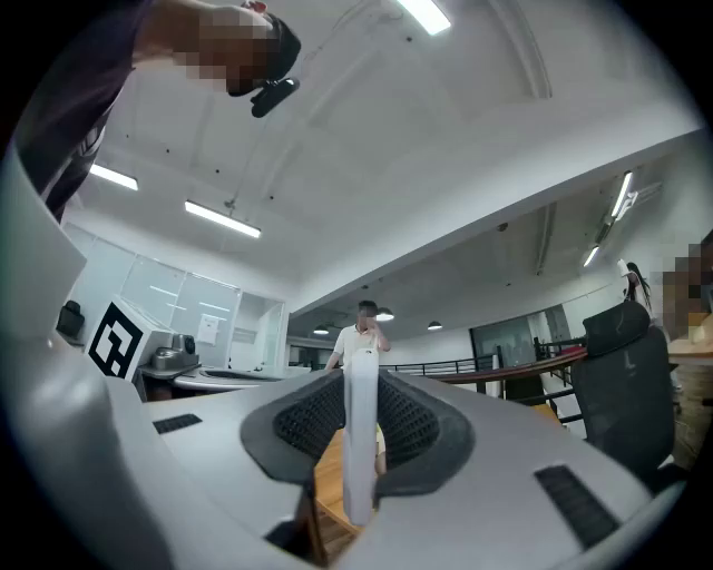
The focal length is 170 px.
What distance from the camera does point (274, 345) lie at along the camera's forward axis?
3.432 m

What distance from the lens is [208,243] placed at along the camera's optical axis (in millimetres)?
3027

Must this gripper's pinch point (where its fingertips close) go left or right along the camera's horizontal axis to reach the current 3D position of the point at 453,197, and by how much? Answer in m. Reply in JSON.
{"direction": "right", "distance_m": 0.995}

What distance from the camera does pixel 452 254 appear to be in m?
3.867

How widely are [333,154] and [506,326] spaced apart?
7274mm

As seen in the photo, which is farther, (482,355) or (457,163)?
(482,355)

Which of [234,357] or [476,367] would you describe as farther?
[476,367]

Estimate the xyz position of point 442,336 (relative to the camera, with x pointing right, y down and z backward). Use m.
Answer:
(3.490, 2.179, -6.480)

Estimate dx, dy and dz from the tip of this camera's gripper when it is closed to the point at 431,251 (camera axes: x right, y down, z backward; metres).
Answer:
(0.783, -0.415, -1.604)

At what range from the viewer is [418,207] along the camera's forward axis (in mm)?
1846

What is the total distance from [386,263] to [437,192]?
3.402ft

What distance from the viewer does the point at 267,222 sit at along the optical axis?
334.9 centimetres

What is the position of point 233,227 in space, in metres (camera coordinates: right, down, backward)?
(-1.980, -0.900, -2.222)

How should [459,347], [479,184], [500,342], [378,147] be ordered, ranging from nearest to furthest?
[479,184], [378,147], [500,342], [459,347]

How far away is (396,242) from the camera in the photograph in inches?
76.91

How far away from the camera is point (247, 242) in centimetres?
363.2

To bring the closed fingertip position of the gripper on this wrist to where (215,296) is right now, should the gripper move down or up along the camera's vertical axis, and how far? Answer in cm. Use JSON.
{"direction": "down", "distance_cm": 18.6}

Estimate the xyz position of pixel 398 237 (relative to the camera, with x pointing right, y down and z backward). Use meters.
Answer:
(0.464, -0.561, -1.941)

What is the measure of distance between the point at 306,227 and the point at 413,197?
2471mm

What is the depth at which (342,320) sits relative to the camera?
709.5 cm

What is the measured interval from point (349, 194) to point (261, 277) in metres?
2.664

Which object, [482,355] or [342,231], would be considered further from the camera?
[482,355]

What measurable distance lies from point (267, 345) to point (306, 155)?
162.19 inches

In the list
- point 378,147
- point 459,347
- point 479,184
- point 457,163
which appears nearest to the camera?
point 479,184

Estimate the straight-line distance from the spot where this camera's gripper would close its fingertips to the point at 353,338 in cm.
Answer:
171.3

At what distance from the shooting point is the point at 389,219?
217.0 centimetres

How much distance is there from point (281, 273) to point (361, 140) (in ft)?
10.771
